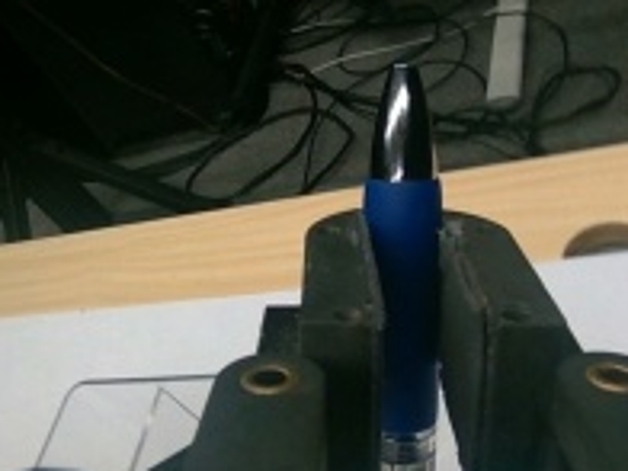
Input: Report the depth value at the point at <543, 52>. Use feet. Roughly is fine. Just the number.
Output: 5
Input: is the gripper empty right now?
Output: No, it's not empty.
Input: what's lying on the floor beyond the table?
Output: Tangled dark cables.
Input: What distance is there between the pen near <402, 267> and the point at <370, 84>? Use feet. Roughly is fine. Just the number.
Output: 5
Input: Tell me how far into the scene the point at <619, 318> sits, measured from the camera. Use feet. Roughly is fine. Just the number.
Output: 1
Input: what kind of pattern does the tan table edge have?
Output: It has a light wood grain running along it.
